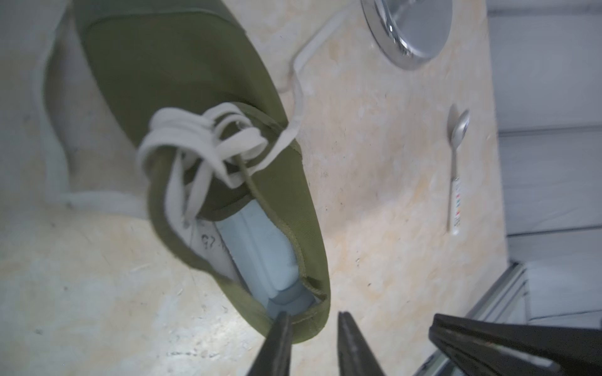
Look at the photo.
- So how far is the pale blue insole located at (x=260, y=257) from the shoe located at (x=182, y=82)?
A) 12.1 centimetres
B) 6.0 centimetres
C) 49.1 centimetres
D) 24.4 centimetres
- A
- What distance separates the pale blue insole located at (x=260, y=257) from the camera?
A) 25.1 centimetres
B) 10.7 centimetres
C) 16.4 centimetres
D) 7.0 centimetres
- C
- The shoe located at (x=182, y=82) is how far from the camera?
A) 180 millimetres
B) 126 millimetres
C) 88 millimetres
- B
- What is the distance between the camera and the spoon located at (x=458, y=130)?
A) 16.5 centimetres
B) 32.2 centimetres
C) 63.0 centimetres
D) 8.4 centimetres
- B
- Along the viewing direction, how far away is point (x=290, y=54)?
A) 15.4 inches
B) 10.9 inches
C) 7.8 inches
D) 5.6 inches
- C
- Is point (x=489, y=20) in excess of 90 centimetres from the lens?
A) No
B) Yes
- A
